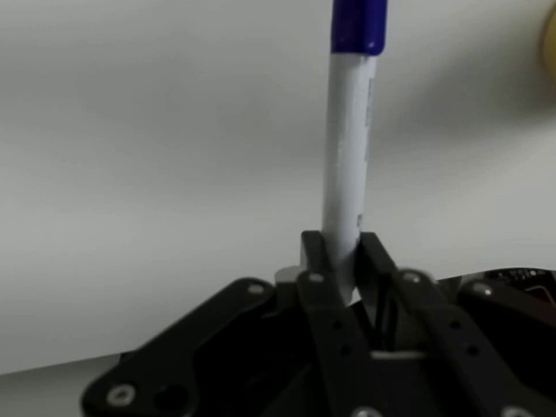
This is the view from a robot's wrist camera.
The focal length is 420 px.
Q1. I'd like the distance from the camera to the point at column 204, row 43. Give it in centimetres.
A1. The depth is 25.4 centimetres.

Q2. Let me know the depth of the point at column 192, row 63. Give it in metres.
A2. 0.263 metres.

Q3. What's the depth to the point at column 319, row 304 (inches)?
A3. That's 4.3 inches.

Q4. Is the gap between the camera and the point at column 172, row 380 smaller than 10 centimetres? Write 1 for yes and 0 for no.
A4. 1

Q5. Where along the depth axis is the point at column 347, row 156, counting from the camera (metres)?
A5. Maybe 0.149 metres.

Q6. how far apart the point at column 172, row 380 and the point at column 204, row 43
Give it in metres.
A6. Approximately 0.216 metres.

